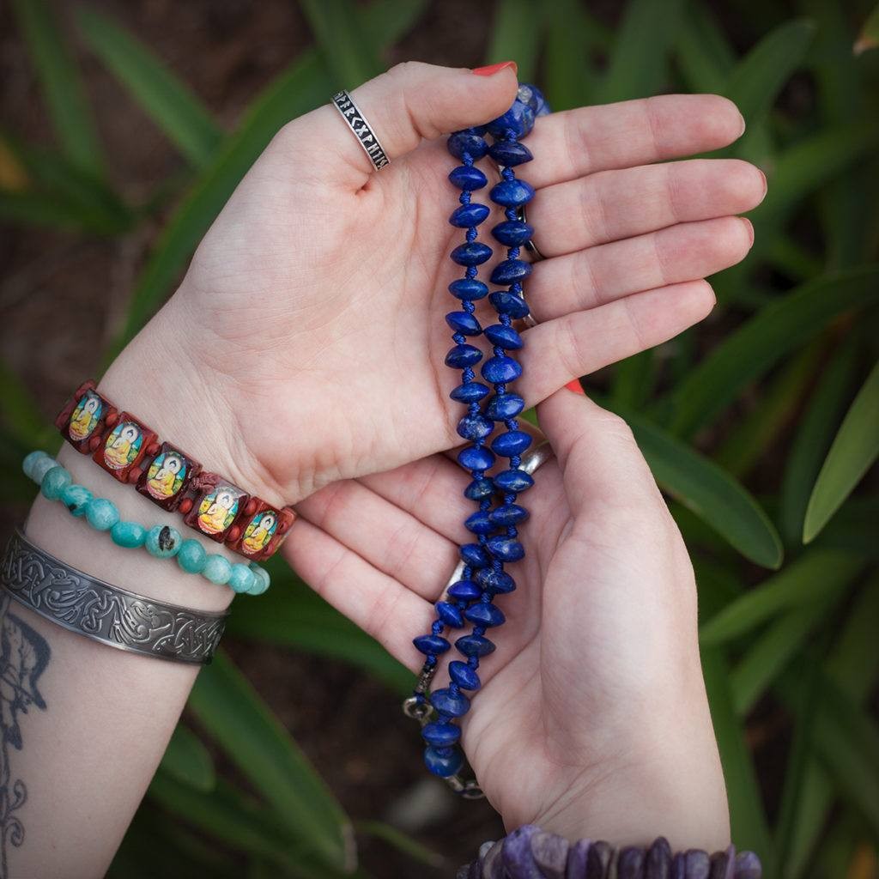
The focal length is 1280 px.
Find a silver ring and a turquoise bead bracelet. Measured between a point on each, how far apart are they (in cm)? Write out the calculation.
Silver ring: at (360, 130), depth ≈ 32.7 cm
Turquoise bead bracelet: at (138, 532), depth ≈ 33.5 cm
Gap across the image ≈ 11.9 cm
Depth gap = 33.5 − 32.7 = 0.8 cm
Distance = √(gap across the image² + depth gap²) = √(11.9² + 0.8²) = 11.9 cm
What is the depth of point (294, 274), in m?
0.333
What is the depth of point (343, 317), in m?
0.348
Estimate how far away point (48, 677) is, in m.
0.338
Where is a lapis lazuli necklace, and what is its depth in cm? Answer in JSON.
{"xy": [477, 433], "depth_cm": 34.6}
